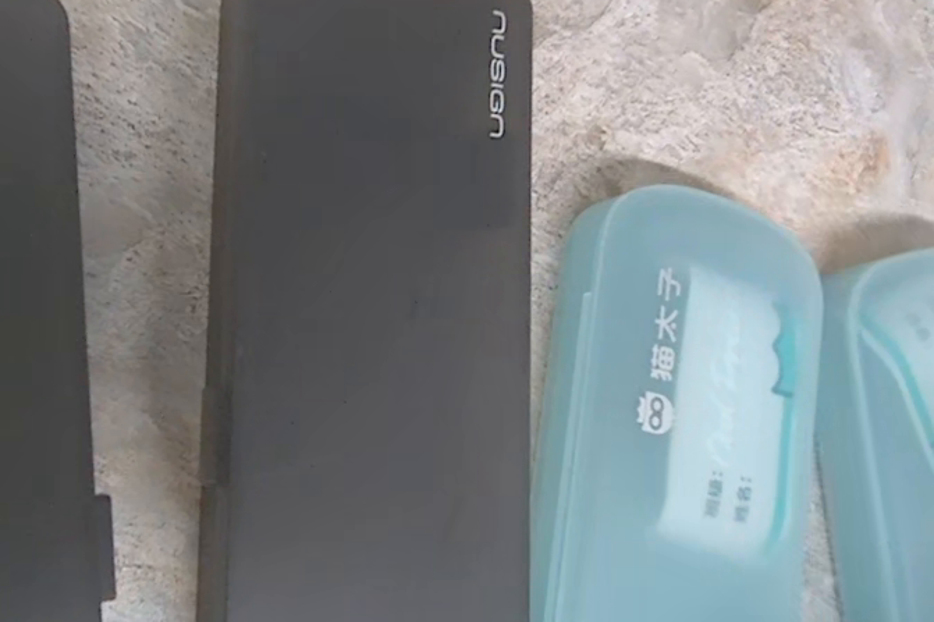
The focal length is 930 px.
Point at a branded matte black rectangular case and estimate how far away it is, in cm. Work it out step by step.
Pixel: (363, 443)
Edges: (201, 467), (528, 469)
Size in the image = √((528 - 201)² + (469 - 467)²) = 327 px
Actual size ≈ 7.0 cm
Depth = focal length × actual size / size in the image = 930 × 7.0 / 327 = 19.9 cm
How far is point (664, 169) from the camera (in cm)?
25.3
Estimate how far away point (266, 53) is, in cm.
18.8
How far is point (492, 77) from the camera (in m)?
0.20
